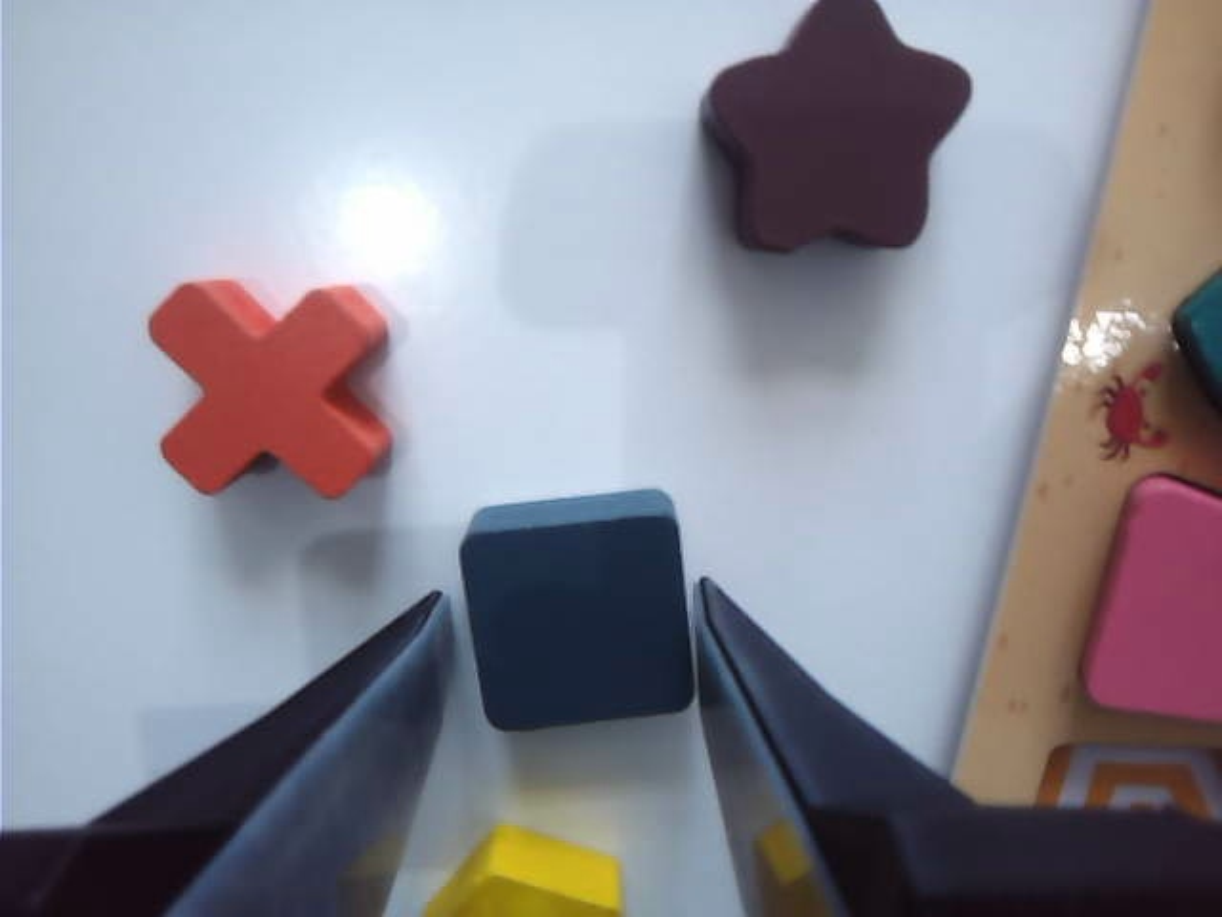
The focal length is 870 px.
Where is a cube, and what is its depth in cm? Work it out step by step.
Location: (575, 581)
Opposite edges: (564, 500), (591, 722)
Apparent size = sqrt((591 - 564)**2 + (722 - 500)**2) = 224 px
Actual size ~ 3.1 cm
Distance from the camera = focal length * actual size / apparent size = 870 * 3.1 / 224 = 12.0 cm
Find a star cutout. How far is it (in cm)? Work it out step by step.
Location: (829, 125)
Opposite edges: (712, 130), (956, 118)
Apparent size = sqrt((956 - 712)**2 + (130 - 118)**2) = 244 px
Actual size ~ 2.9 cm
Distance from the camera = focal length * actual size / apparent size = 870 * 2.9 / 244 = 10.3 cm
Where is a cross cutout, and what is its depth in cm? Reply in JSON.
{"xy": [277, 400], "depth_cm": 11.4}
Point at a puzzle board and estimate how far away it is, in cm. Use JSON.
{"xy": [1156, 249], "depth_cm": 11.4}
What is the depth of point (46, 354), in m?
0.124
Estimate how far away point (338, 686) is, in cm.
8.6
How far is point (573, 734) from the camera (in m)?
0.141
